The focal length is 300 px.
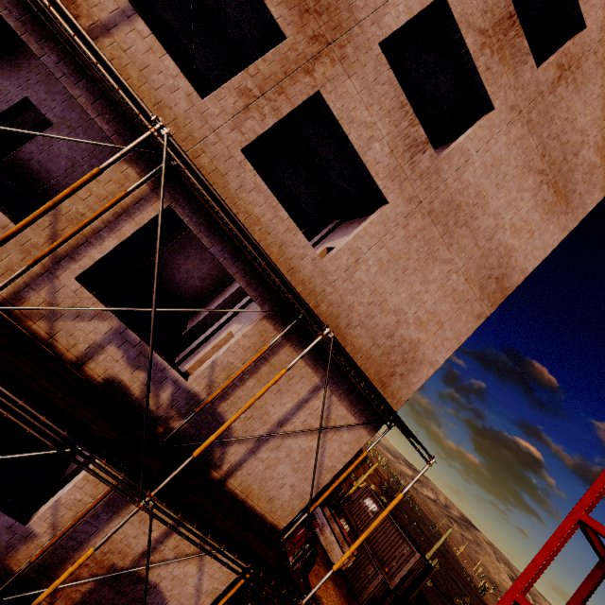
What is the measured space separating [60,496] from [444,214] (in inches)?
421

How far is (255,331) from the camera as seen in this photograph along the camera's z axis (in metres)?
6.77

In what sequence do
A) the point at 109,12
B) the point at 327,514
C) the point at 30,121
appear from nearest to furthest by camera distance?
the point at 109,12 < the point at 30,121 < the point at 327,514

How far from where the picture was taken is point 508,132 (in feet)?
26.8

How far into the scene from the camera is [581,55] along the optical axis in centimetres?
858

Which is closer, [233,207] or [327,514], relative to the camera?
[233,207]

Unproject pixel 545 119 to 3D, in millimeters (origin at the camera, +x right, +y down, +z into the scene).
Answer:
(6840, -5140, 8500)

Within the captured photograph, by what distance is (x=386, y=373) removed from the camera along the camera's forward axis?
316 inches

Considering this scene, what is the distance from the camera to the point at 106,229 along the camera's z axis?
18.5ft

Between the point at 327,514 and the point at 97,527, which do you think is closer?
the point at 97,527

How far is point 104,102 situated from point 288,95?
3441 mm

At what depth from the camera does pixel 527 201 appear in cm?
870

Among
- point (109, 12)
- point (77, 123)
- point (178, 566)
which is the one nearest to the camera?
point (109, 12)

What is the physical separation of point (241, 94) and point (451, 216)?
229 inches

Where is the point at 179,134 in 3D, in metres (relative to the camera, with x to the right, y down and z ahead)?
(-2.36, -3.21, 5.78)

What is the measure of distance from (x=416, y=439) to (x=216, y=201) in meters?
6.10

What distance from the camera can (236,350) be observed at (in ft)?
22.0

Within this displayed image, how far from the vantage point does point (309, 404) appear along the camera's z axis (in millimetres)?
7441

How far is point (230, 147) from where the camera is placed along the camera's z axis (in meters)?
6.09

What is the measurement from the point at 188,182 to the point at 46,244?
2.71 metres

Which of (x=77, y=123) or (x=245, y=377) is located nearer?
(x=245, y=377)

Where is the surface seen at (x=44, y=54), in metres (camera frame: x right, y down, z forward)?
(-4.27, -4.12, 5.02)

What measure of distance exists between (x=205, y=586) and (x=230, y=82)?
11.2m
